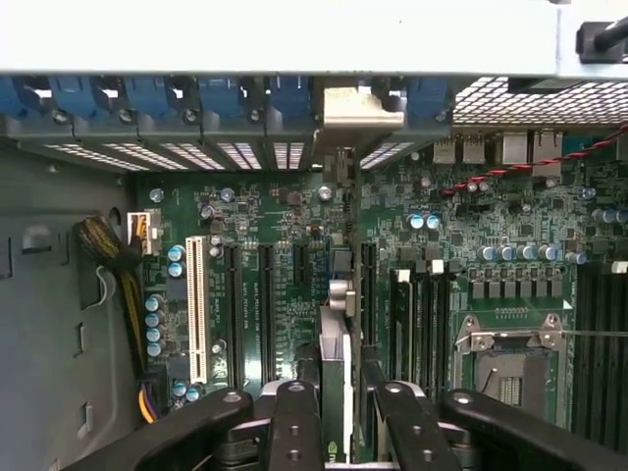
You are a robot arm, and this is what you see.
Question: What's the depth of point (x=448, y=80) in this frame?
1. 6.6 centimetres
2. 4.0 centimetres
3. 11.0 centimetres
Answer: 3

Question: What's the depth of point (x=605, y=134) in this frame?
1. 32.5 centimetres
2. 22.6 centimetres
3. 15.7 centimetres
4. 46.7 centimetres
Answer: 2

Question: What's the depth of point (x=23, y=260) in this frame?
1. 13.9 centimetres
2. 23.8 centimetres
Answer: 1

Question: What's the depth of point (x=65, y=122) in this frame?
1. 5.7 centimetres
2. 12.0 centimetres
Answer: 2

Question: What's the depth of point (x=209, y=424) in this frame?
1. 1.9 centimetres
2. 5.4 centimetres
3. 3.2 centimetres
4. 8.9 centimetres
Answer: 4

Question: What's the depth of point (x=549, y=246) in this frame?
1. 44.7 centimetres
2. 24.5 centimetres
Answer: 2

